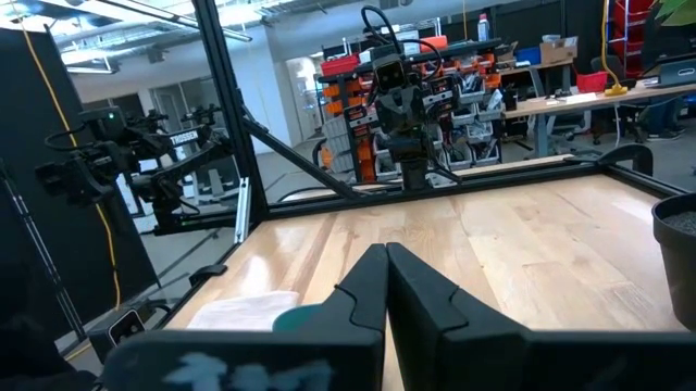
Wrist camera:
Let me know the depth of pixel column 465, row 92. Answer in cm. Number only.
216.6
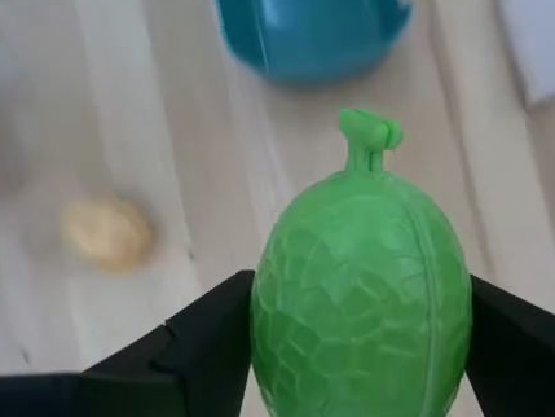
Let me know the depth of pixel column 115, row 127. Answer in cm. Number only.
30.3
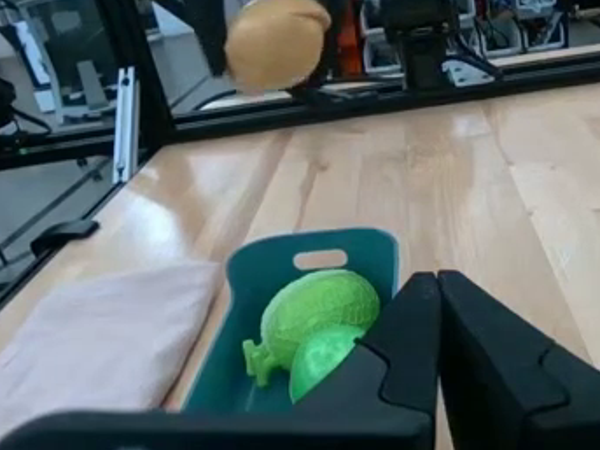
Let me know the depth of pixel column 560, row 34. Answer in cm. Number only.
210.1
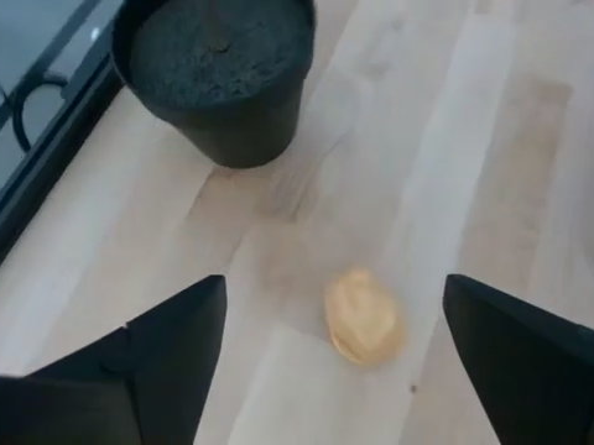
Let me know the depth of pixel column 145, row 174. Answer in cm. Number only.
30.8
